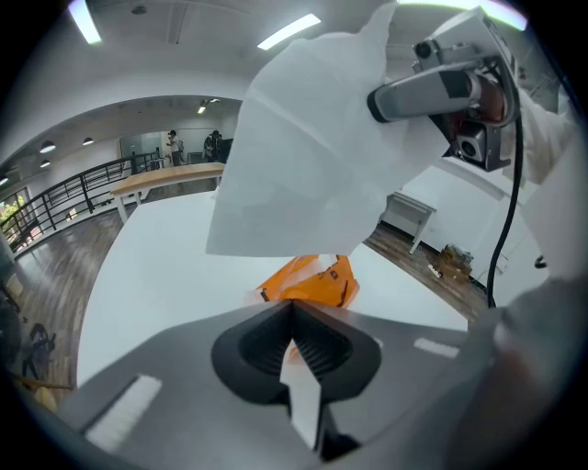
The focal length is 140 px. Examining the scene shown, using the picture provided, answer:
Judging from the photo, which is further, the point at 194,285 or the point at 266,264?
the point at 266,264

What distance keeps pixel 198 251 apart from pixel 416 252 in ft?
7.93

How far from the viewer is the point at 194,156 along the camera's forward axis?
396.6cm

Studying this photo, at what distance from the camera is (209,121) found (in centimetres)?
353.0

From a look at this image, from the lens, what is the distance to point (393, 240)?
176.9 centimetres

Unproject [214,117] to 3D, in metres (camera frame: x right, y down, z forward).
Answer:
(-2.589, -4.001, 3.518)

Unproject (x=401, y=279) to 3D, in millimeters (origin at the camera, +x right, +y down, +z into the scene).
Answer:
(219, 90, 221)

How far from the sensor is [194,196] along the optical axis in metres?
0.47

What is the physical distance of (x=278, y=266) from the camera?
0.23 metres

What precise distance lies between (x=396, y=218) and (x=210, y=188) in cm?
367.9

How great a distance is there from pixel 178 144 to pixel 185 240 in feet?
16.07

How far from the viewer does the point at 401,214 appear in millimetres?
1891

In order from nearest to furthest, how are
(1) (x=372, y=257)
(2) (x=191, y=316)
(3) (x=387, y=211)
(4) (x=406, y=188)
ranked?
(2) (x=191, y=316), (1) (x=372, y=257), (4) (x=406, y=188), (3) (x=387, y=211)

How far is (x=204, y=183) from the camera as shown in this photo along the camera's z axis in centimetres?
306.5

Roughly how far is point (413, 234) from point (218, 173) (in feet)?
9.28

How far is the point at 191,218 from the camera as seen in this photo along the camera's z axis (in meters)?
0.33
